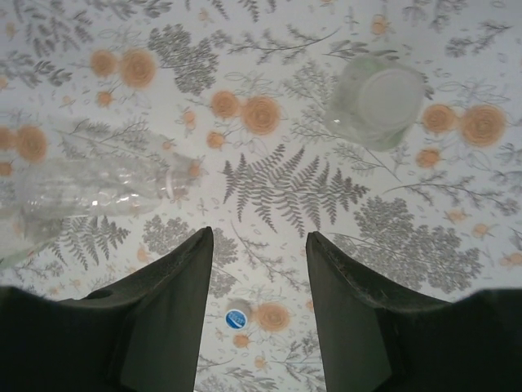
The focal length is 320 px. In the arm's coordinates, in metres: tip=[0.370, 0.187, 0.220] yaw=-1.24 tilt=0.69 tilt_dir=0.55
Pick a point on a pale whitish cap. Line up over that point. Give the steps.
Pale whitish cap: at (390, 95)
Spot straight below the gripper: (295, 175)
Offset right in the picture ≈ 0.062 m
Offset up in the picture ≈ 0.066 m
Picture right, in the arm's axes = (cos(yaw), sin(yaw)) = (cos(-1.24), sin(-1.24)) = (0.325, -0.946)
Picture up, in the arm's axes = (-sin(yaw), cos(yaw)) = (0.946, 0.325)
Move = offset right × picture right + offset up × picture up = 0.062 × (0.325, -0.946) + 0.066 × (0.946, 0.325) = (0.083, -0.037) m
Target = tip + move = (0.370, 0.187) + (0.083, -0.037) = (0.453, 0.150) m
Distance to move = √(0.083² + (-0.037)²) = 0.091 m
Lined up before moving (within 0.02 m)? 0.091 ≥ 0.02, so no
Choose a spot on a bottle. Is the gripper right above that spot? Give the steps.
Bottle: at (118, 185)
Spot straight below the gripper: (295, 175)
Offset right in the picture ≈ -0.212 m
Offset up in the picture ≈ -0.018 m
Picture right, in the arm's axes = (cos(yaw), sin(yaw)) = (cos(-1.24), sin(-1.24)) = (0.325, -0.946)
Picture up, in the arm's axes = (-sin(yaw), cos(yaw)) = (0.946, 0.325)
Move = offset right × picture right + offset up × picture up = -0.212 × (0.325, -0.946) + (-0.018) × (0.946, 0.325) = (-0.086, 0.195) m
Target = tip + move = (0.370, 0.187) + (-0.086, 0.195) = (0.284, 0.382) m
Distance to move = √((-0.086)² + 0.195²) = 0.213 m
Lined up (within 0.02 m)? 0.213 ≥ 0.02, so no
